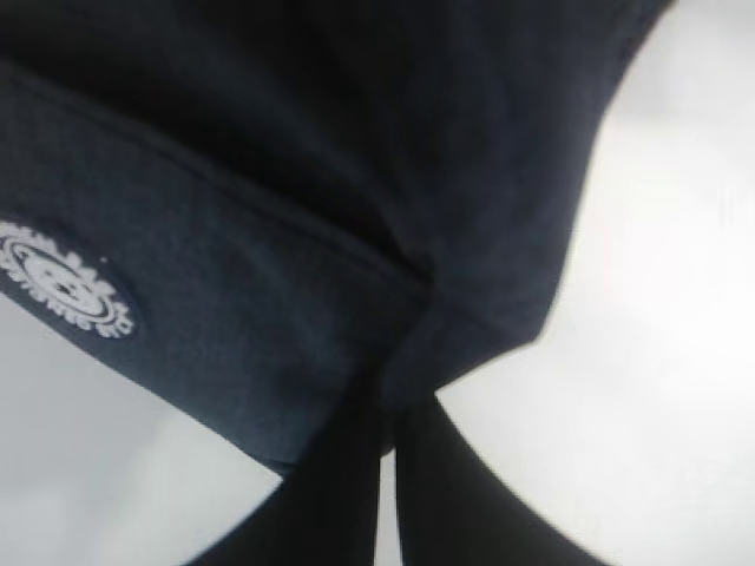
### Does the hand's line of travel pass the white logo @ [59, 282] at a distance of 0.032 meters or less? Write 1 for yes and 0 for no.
0

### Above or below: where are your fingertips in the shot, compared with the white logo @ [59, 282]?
below

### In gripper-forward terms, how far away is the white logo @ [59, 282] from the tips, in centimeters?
0.9

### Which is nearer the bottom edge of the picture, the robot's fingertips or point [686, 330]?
the robot's fingertips

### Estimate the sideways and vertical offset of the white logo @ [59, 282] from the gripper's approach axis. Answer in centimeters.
6.7 left; 3.0 up

